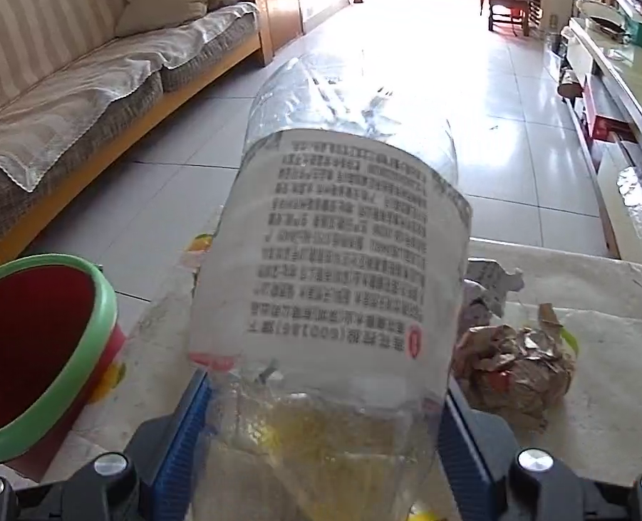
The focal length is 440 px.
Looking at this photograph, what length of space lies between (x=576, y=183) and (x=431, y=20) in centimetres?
218.9

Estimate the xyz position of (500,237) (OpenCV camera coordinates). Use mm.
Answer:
(470, -62, 1082)

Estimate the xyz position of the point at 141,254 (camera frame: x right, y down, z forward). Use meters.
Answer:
(-0.497, -0.018, 1.146)

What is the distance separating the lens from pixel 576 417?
0.28 m

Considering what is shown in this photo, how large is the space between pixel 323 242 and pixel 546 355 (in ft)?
0.76

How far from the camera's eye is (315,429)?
8.5cm

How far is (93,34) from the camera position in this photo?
1619 millimetres

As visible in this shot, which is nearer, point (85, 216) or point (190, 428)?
point (190, 428)

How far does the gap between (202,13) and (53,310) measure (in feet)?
5.77

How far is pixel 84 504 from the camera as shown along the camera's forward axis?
60mm

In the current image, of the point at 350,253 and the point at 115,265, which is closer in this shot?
the point at 350,253

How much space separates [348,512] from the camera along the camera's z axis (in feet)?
0.28

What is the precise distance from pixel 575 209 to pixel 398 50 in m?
1.58

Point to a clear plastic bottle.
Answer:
(326, 262)

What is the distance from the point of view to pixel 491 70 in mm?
1996

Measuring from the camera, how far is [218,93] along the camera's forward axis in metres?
1.98

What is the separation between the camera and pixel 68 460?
0.921 feet
